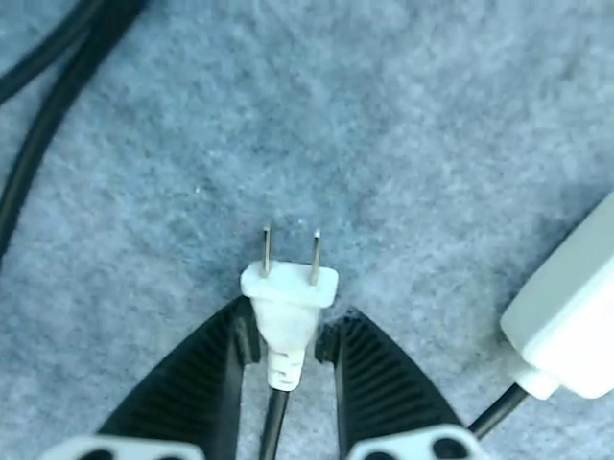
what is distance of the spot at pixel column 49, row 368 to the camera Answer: Approx. 125 mm.
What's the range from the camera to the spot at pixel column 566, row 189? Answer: Approx. 111 mm.
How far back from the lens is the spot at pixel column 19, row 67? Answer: Approx. 96 mm.
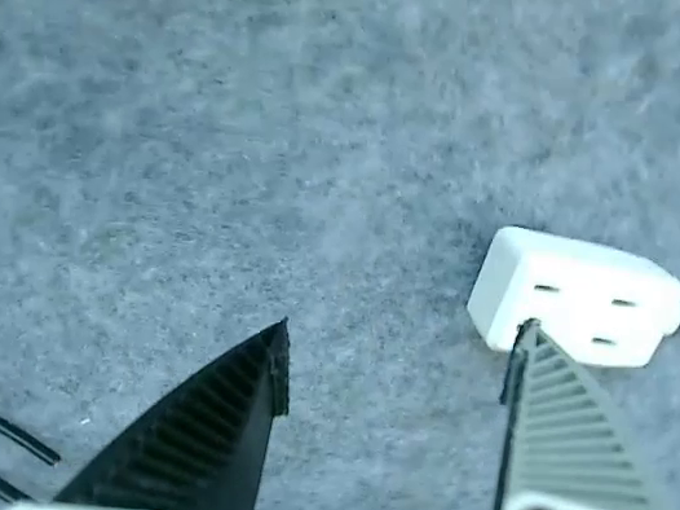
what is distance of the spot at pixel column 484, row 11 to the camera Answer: Approx. 141 mm.
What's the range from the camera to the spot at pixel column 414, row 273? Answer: Approx. 168 mm.
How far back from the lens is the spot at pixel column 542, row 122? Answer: Approx. 152 mm.
